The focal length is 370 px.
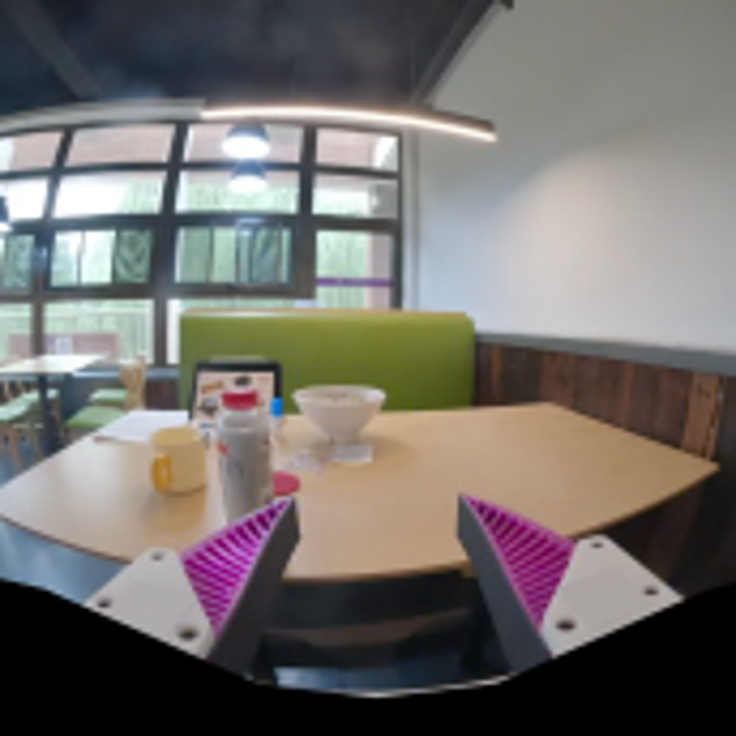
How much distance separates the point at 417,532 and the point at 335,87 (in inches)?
137.99

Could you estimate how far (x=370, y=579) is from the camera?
34.9 centimetres

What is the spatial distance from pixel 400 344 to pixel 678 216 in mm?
1214

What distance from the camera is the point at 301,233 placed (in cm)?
325.1

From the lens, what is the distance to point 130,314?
9.664 feet

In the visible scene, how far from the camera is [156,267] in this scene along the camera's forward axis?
2.940 metres

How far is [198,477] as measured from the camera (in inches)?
20.05

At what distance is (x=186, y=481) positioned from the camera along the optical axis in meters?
0.491

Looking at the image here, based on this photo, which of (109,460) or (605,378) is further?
(605,378)

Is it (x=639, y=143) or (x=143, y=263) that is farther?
(x=143, y=263)

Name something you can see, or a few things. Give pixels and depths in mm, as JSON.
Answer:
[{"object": "bottle", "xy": [246, 451], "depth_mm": 390}, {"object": "desk", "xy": [434, 502], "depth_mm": 514}]

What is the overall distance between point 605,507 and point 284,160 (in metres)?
3.644

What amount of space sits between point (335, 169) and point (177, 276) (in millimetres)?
1797

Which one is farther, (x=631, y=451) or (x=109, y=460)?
(x=631, y=451)

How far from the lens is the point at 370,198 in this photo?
11.090 ft

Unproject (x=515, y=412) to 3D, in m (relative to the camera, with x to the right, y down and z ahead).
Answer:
(0.436, 0.135, 1.044)

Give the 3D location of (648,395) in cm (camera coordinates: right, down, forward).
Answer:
(69.1, 7.5, 72.9)

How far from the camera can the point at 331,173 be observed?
3224mm
